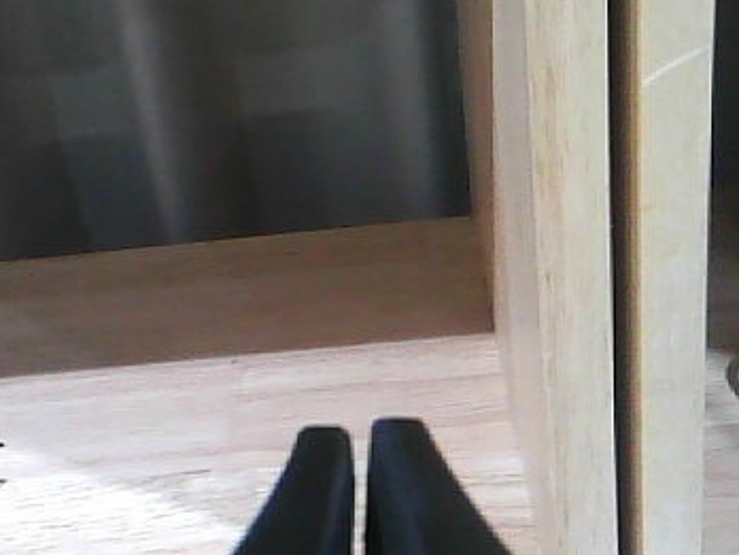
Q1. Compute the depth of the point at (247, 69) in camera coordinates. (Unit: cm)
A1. 63.2 cm

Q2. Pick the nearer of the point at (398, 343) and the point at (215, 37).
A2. The point at (398, 343)

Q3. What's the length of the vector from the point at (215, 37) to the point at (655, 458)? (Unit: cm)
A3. 43.3 cm

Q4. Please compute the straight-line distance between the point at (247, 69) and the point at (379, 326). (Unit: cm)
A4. 22.3 cm

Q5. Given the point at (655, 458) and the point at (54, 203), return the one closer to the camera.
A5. The point at (655, 458)

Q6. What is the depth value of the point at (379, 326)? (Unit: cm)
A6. 48.6 cm

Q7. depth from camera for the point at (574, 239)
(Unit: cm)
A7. 24.5 cm

